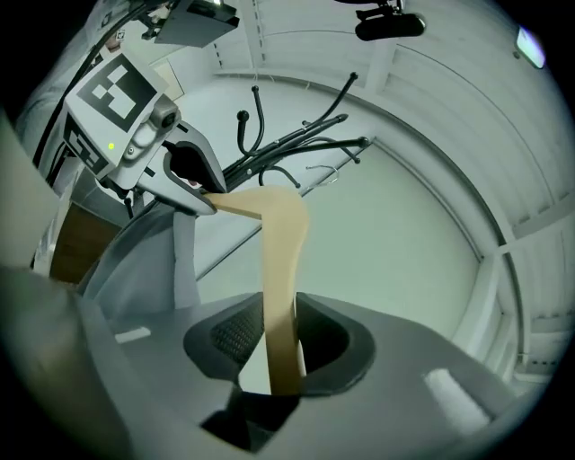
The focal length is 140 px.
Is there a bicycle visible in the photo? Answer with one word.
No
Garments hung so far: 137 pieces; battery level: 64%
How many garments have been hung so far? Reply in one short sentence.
So far, 137 pieces have been hung.
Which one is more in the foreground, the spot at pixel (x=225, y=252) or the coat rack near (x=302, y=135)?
The closer one is the coat rack near (x=302, y=135).
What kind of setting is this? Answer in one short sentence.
It is an indoor space with pale walls and a white ceiling.
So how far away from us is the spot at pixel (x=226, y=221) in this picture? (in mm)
Close to 635 mm.
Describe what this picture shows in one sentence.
A fisheye view shows a gripper holding a light wooden piece that looks like a hanger, with another gripper bearing black-and-white markers nearby and a black rack with curved hooks behind.
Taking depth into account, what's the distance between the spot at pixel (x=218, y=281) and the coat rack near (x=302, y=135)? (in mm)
It comes to 779 mm.
